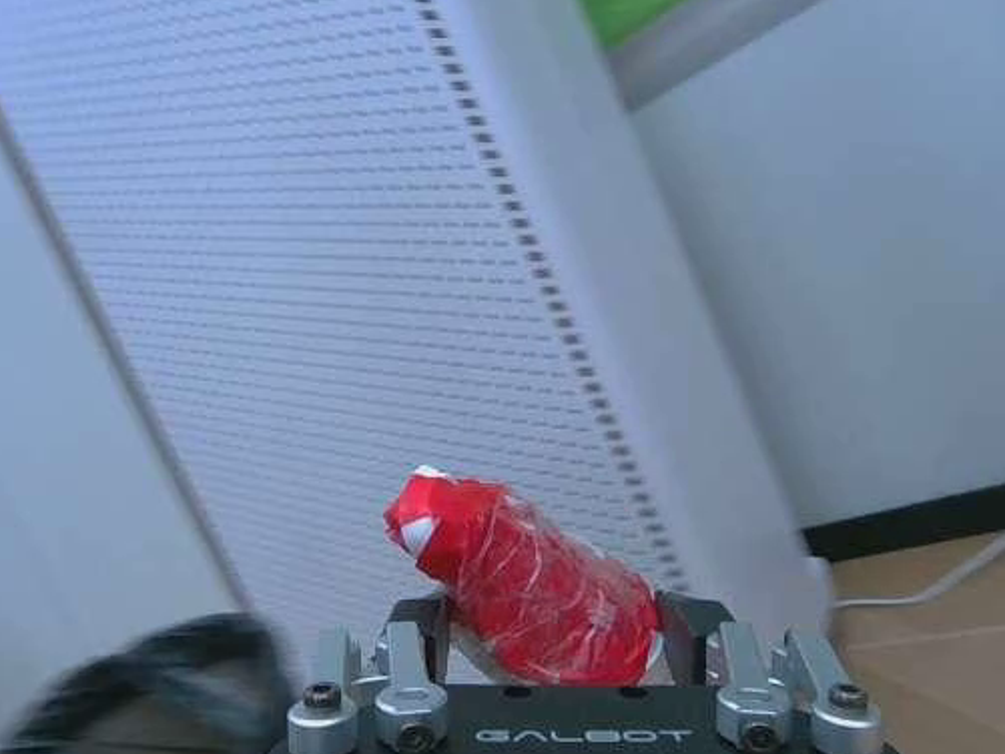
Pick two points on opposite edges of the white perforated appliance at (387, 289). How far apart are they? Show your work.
Actual size ≈ 58.1 cm
Edge pixels: (143, 393), (649, 180)
Apparent size = √((649 − 143)² + (393 − 180)²) = 549 px
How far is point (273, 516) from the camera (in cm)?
82.9
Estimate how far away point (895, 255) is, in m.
0.95
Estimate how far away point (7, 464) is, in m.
1.09
